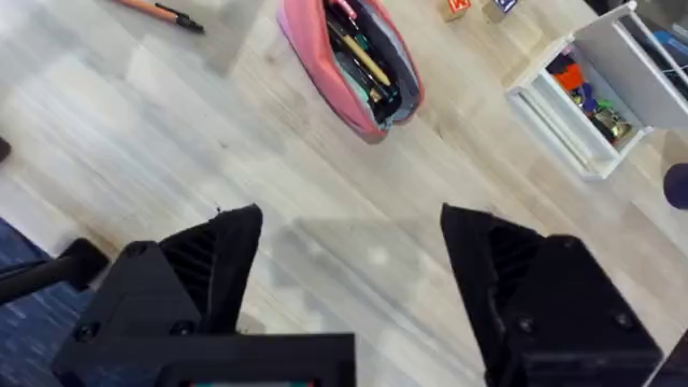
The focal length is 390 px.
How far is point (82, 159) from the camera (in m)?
0.49
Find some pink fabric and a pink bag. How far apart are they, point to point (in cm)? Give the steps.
Pink fabric: at (312, 46), depth ≈ 48.2 cm
Pink bag: at (373, 101), depth ≈ 52.0 cm
Difference across the image ≈ 9.7 cm
Depth difference = 52.0 - 48.2 = 3.8 cm
Straight-line distance = √(difference across the image² + depth difference²) = √(9.7² + 3.8²) = 10.4 cm
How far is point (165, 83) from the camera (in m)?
0.51
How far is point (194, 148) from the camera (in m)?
0.51
